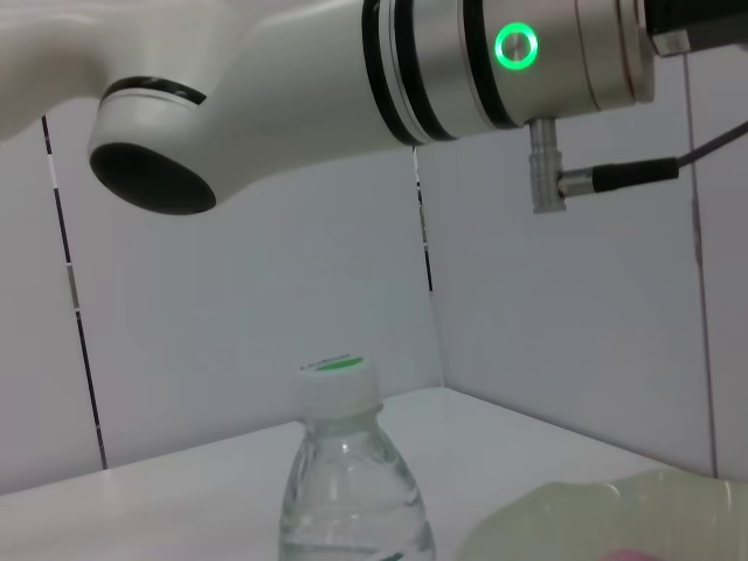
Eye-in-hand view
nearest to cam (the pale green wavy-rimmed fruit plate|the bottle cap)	The bottle cap.
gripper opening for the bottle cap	2.7 centimeters.
